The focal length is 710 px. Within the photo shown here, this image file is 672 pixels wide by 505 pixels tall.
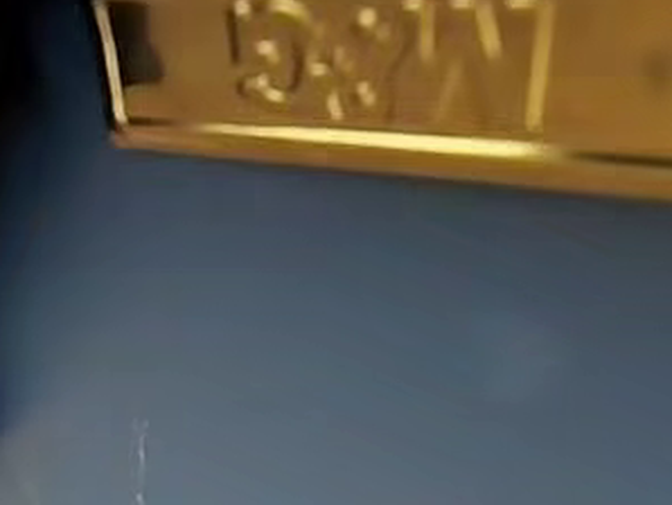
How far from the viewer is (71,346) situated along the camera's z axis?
0.290 feet

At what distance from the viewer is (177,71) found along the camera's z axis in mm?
66

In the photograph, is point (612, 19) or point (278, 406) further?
point (278, 406)

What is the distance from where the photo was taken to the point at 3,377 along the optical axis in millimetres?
95

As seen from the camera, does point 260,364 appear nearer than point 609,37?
No

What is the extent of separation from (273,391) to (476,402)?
0.021 metres

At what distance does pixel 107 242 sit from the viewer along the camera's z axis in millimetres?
79

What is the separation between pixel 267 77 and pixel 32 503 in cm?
7.7

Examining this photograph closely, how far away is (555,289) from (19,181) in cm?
5.8

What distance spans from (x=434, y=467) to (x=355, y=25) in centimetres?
4.7

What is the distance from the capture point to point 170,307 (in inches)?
3.21

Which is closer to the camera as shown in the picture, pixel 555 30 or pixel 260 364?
pixel 555 30

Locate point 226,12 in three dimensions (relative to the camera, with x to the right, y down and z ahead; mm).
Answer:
(-9, -21, 62)

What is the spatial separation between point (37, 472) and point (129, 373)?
0.089 ft

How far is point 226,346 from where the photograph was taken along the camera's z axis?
0.269 feet

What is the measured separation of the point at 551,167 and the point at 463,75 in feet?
0.033

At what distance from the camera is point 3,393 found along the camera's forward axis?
0.096 meters

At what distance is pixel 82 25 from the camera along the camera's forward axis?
0.068 meters

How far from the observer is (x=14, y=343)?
91mm

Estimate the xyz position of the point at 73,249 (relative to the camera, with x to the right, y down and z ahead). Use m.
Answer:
(-0.031, 0.000, 0.081)

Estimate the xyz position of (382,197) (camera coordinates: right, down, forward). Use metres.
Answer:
(0.004, -0.005, 0.069)
